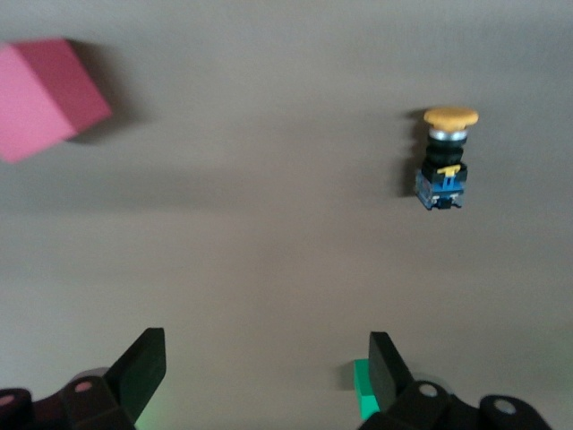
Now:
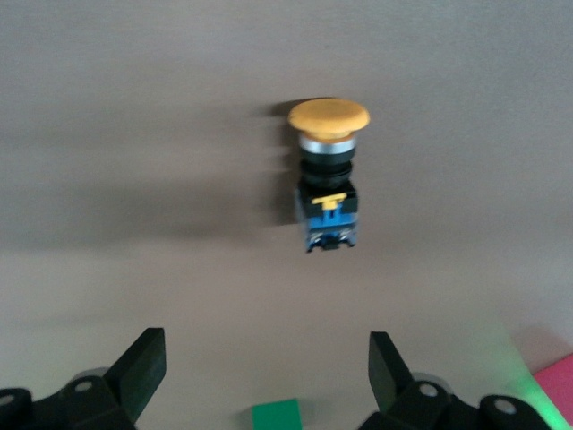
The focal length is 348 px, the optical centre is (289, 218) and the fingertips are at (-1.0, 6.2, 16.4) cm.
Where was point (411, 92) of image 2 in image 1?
[505, 103]
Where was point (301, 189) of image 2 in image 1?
[424, 167]
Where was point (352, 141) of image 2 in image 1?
[465, 133]
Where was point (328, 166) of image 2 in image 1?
[448, 148]
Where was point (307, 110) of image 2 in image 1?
[437, 111]
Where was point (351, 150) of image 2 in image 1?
[464, 138]
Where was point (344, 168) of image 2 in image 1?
[459, 151]
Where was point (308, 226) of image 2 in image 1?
[430, 191]
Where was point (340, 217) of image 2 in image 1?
[454, 184]
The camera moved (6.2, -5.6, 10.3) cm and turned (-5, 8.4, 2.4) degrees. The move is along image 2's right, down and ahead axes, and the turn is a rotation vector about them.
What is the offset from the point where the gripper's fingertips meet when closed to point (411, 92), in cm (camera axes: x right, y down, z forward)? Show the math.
Same point in image 1: (505, 103)
Lens distortion: small, but the point shifts too little to triangulate reliably
Depth by eye: about 18.9 cm
Right of the camera = (x - centre x) * depth / focal length = (411 - 289) * 18.9 / 348 = 6.6 cm
Down from the camera = (y - centre y) * depth / focal length = (92 - 218) * 18.9 / 348 = -6.8 cm
Offset = (right, down, depth) - fingertips = (6.6, -6.8, 18.9) - (-1.0, 6.2, 16.4) = (7.6, -13.0, 2.5) cm
Between the fingers? no
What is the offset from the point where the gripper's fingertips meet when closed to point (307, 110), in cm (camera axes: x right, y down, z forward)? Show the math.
Same point in image 1: (437, 111)
Lens distortion: small
Corrected for the turn = (437, 111) rotated by (5, -8.4, -2.4) degrees = (378, 78)
Shift in x = 378 - 307 = 71 px
Pixels from centre = 378 - 289 = 89 px
Depth = (focal length * move right - pixels from centre * move ahead) / shift = (348 * 6.2 - 89 * 10.3) / 71 = (2157.6 - 916.7) / 71 = 1240.9 / 71 = 17.5 cm
Right of the camera = (x - centre x) * depth / focal length = (307 - 289) * 17.5 / 348 = 0.9 cm
Down from the camera = (y - centre y) * depth / focal length = (110 - 218) * 17.5 / 348 = -5.4 cm
Offset = (right, down, depth) - fingertips = (0.9, -5.4, 17.5) - (-1.0, 6.2, 16.4) = (1.9, -11.6, 1.1) cm
Between the fingers? no
